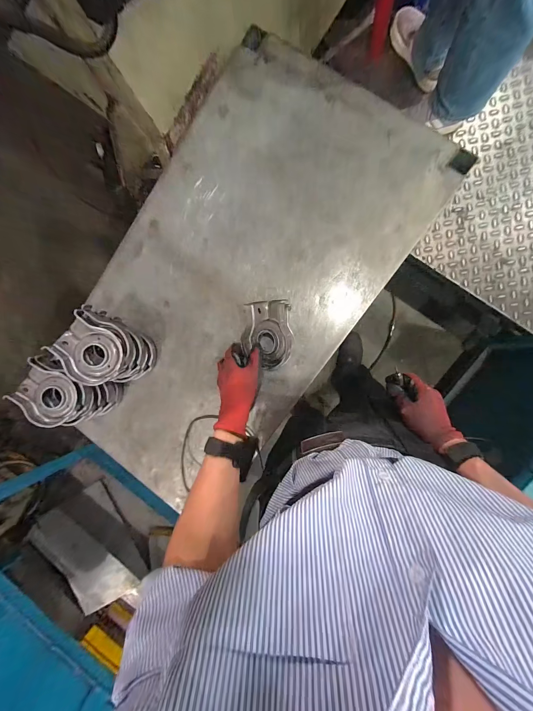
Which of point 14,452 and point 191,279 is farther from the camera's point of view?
point 14,452

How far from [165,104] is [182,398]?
592 mm

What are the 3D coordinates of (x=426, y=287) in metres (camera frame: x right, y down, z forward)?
(0.689, -0.295, 1.150)

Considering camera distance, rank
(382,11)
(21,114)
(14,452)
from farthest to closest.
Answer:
(14,452) > (21,114) > (382,11)

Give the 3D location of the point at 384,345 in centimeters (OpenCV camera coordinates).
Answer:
(54.2, -4.7, 123.2)

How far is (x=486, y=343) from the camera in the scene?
3.463 feet

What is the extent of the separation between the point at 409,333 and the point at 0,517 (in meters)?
2.15

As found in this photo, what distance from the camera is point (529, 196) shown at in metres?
0.84

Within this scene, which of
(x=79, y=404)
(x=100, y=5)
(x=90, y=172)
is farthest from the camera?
(x=90, y=172)

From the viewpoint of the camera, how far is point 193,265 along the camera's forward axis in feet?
1.82

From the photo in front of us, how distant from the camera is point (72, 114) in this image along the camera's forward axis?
1.11 metres

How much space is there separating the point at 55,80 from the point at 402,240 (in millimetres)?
1414

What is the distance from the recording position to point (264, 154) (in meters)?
0.52

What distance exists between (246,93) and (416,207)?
0.39 m

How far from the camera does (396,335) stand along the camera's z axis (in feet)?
4.03

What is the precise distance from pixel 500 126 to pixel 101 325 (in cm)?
128.4

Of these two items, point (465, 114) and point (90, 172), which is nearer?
point (465, 114)

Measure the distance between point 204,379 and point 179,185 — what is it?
399mm

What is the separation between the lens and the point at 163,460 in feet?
1.94

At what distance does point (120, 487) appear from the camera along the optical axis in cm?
127.4

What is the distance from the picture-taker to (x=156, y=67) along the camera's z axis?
480mm

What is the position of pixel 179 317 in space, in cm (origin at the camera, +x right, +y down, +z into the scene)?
(-18.4, -8.1, 56.1)
